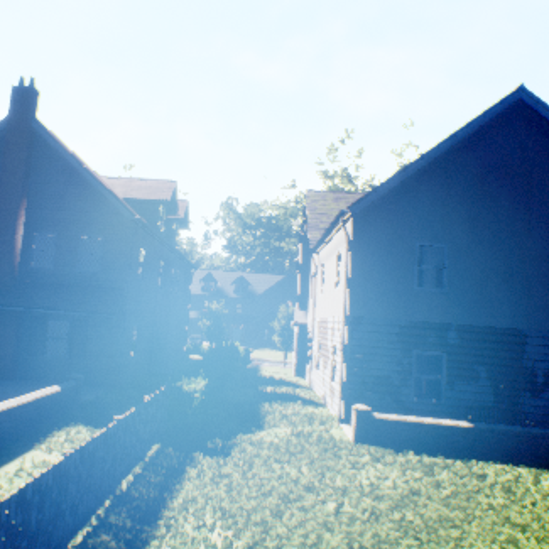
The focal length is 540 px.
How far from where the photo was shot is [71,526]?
702 cm

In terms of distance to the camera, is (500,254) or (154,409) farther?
(500,254)

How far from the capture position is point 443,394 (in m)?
18.0

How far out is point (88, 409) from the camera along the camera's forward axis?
651 inches

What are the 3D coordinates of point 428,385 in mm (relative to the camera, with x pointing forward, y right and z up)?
(18480, 4838, -3552)

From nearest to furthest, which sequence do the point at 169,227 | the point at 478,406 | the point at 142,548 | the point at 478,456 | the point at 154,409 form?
the point at 142,548
the point at 154,409
the point at 478,456
the point at 478,406
the point at 169,227

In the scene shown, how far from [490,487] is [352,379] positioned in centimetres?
609

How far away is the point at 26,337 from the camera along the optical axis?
2114cm

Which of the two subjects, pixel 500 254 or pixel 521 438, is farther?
pixel 500 254

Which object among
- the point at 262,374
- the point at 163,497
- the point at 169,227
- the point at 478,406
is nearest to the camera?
the point at 163,497

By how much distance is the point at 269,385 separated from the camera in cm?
2637

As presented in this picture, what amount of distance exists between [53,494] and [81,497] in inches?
48.4

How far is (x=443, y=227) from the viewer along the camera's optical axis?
1851 cm

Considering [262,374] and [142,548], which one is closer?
[142,548]

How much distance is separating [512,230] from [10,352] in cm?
1873

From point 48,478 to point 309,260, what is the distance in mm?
27498

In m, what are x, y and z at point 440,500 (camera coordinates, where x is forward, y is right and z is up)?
(10.98, 3.05, -4.26)

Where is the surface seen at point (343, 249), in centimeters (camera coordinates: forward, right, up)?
(1975, 236, 95)

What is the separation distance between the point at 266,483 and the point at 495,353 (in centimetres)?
1053

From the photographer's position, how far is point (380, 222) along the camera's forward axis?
18.5m

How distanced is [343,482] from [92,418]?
7477mm

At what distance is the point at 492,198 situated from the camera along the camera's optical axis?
18.7m

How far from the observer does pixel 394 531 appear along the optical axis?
906 centimetres
